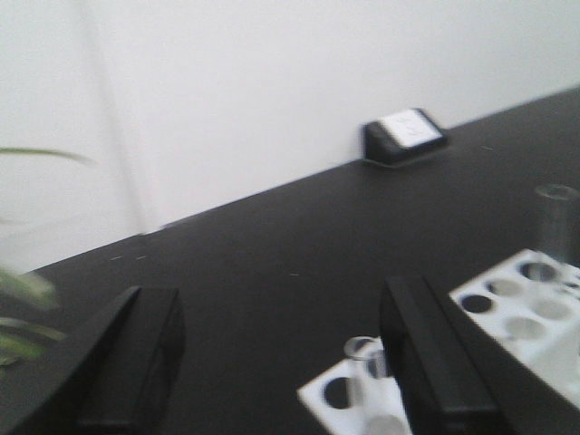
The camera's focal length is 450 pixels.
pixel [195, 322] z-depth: 48.0 cm.
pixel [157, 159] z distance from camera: 69.5 cm.
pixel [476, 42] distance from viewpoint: 96.5 cm.
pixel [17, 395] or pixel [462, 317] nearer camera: Pixel [17, 395].
